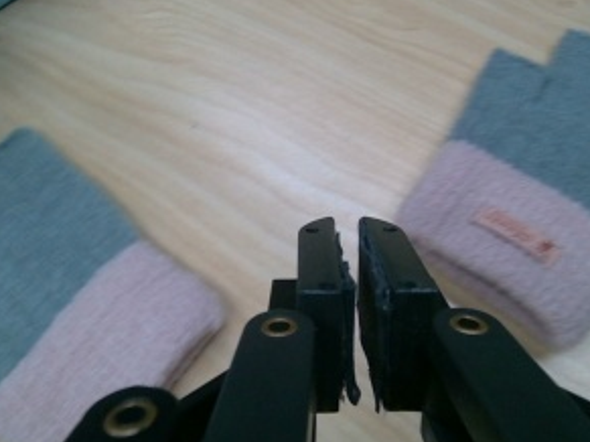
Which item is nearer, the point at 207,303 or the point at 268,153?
the point at 207,303

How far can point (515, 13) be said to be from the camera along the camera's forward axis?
0.238 m

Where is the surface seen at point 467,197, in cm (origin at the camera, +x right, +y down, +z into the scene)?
(6.8, -0.9, 17.2)

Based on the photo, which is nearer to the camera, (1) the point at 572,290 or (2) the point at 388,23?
(1) the point at 572,290

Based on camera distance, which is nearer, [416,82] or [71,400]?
[71,400]

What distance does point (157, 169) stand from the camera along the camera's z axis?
21.3 cm

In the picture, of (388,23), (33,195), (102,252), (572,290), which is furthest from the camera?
(388,23)

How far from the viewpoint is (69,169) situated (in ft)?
0.680

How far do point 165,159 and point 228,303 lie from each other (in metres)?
0.081

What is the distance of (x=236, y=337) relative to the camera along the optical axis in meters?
0.174

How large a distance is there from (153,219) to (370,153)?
0.342 ft

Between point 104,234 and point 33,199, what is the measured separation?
0.043 meters

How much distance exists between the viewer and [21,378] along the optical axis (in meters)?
0.160

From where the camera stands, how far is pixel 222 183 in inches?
8.13

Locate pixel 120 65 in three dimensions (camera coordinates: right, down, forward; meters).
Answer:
(-0.097, -0.086, 0.248)

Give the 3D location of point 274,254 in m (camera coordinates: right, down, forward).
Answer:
(-0.009, 0.014, 0.188)

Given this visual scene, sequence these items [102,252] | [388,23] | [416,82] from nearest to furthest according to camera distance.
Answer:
[102,252], [416,82], [388,23]

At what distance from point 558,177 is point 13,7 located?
0.324 metres

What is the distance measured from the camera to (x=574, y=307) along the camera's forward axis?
155mm

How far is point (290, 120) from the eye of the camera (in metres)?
0.220

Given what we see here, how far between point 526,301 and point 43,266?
0.615 ft

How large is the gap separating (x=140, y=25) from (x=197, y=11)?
3.4 cm

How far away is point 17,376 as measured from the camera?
160mm
